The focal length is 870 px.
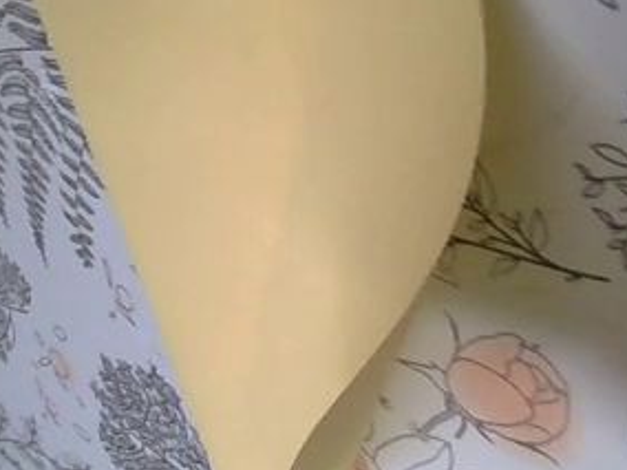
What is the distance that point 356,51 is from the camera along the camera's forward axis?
0.341 ft

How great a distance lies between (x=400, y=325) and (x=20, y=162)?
11.2cm

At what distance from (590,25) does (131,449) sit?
0.168 metres

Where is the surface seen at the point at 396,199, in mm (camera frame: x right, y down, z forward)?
(10, -4, 109)

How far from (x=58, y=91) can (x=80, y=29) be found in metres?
0.025

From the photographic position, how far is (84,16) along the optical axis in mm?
143

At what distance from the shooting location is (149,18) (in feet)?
0.428

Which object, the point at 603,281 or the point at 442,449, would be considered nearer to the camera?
the point at 603,281

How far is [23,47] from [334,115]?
0.090 m

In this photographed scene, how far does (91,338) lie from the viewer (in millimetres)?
206

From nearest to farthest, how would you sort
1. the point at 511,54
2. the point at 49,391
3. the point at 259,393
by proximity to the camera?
the point at 511,54 < the point at 259,393 < the point at 49,391

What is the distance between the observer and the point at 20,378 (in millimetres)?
260

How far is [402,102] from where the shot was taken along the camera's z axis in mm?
102

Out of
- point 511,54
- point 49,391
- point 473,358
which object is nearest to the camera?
point 511,54

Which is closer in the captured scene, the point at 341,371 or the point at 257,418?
the point at 341,371

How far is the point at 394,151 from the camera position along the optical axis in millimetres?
106

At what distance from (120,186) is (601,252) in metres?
0.091

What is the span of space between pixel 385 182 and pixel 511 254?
18mm

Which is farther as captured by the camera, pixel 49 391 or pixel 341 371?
pixel 49 391

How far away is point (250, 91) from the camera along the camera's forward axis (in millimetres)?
120

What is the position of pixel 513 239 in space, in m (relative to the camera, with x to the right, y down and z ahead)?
(0.023, 0.000, 0.102)

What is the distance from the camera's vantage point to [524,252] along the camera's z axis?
10.1 centimetres

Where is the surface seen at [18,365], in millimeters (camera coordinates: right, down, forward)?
(-89, 39, 257)
